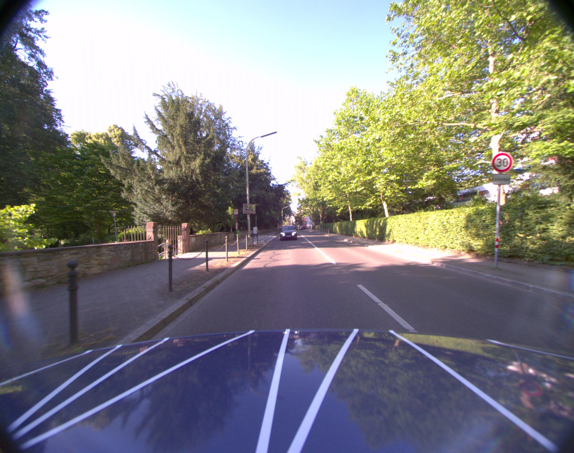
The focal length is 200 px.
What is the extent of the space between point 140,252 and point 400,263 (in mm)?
10233

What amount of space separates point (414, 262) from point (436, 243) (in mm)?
2630

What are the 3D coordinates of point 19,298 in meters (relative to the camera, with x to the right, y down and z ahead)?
(-5.78, 1.49, 4.34)

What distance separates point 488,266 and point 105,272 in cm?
1259

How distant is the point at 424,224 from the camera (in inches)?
435

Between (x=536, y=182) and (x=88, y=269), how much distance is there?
15.1 m

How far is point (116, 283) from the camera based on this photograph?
18.4ft

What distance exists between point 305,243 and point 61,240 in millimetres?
48079

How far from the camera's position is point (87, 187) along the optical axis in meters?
17.6

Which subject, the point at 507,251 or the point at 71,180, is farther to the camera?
the point at 71,180

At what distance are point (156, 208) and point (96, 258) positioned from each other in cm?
640

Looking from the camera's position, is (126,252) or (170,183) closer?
(126,252)

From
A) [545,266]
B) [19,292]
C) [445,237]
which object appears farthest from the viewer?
[445,237]

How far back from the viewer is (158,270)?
7201 millimetres

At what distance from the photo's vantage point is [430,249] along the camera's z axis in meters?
10.7

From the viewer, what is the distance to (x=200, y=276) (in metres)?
6.54

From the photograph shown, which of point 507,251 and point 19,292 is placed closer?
point 19,292

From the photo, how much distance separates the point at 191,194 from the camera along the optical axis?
12.1 m

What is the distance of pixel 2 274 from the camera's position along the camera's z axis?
162 inches

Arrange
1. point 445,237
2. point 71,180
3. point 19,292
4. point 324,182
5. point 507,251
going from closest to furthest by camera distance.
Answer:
point 19,292
point 507,251
point 445,237
point 71,180
point 324,182

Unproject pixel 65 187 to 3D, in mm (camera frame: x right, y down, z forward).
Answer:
(-20202, -3714, 18277)

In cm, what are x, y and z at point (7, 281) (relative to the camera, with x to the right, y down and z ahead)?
(-578, 110, 415)

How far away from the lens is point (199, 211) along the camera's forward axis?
15.0 meters
